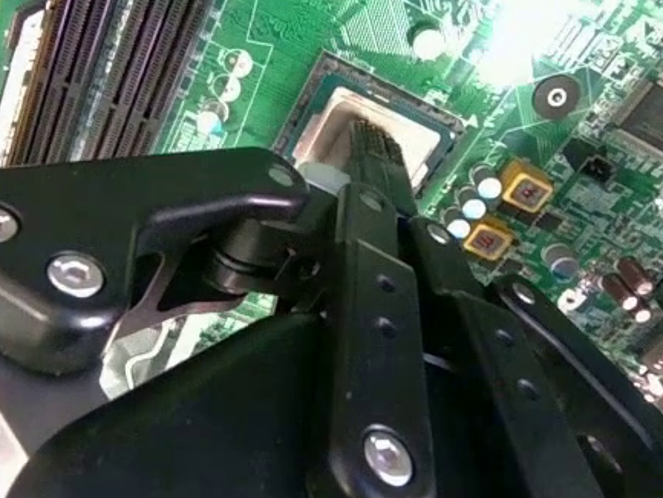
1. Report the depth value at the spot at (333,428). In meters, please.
0.066
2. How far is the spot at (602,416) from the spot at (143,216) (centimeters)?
8.3
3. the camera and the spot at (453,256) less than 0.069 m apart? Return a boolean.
false
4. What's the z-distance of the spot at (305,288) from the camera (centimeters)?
10.8
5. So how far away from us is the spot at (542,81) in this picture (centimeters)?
15.2
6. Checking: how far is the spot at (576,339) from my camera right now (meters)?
0.118
